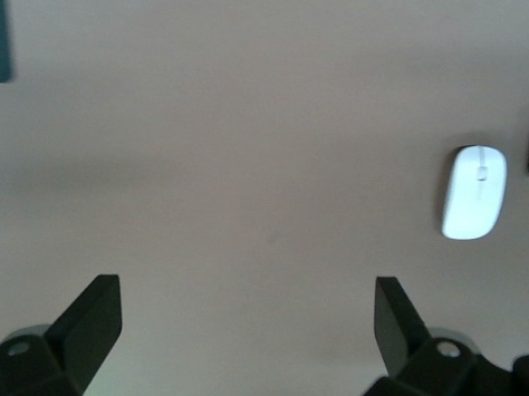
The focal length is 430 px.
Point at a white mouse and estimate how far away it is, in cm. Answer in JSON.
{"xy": [478, 179], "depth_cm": 46.3}
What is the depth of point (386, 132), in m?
0.466
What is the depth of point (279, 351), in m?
0.540
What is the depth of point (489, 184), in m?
0.464
